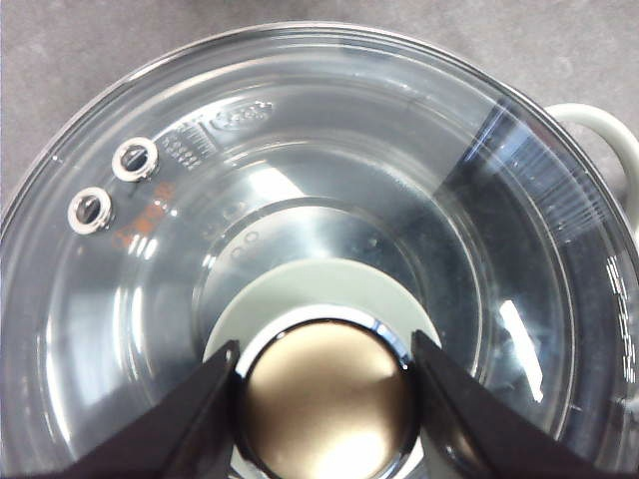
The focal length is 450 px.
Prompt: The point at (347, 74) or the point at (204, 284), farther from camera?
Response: point at (204, 284)

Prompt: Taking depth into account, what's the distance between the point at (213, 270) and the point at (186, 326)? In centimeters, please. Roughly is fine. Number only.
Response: 3

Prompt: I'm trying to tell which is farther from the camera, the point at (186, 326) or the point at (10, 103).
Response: point at (10, 103)

